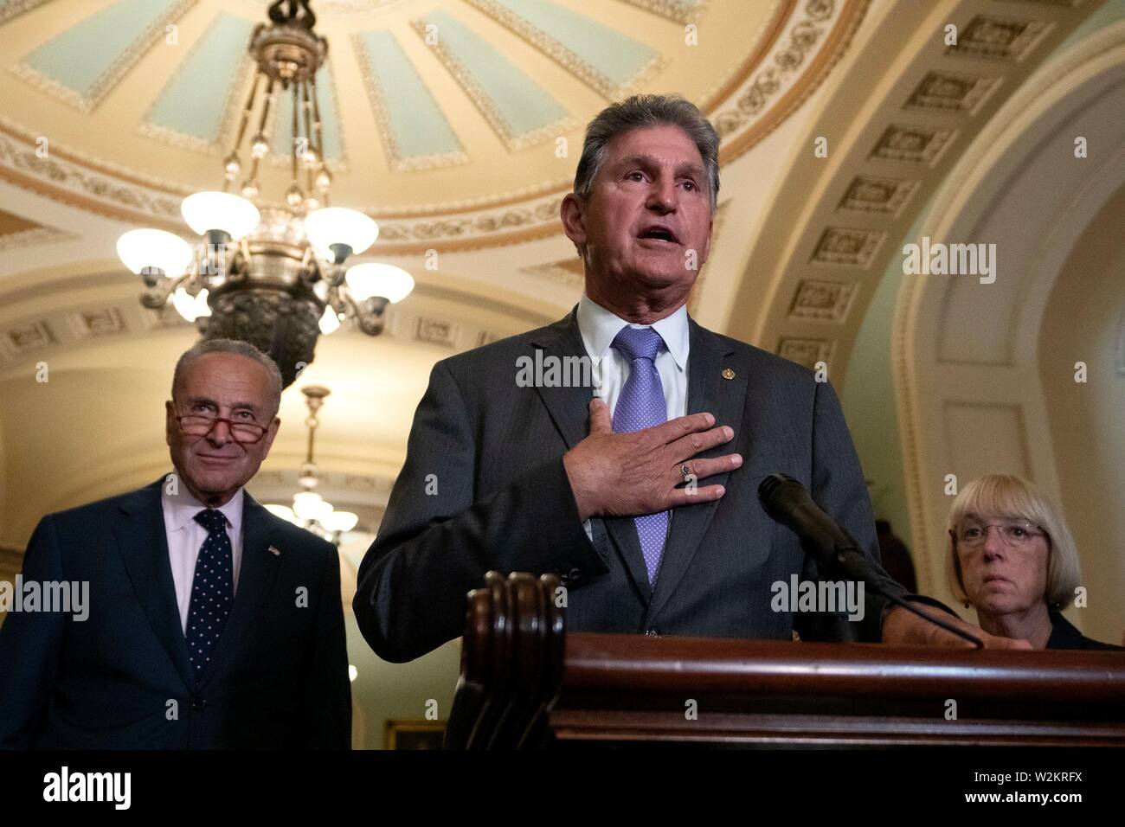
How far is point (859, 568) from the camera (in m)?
1.287
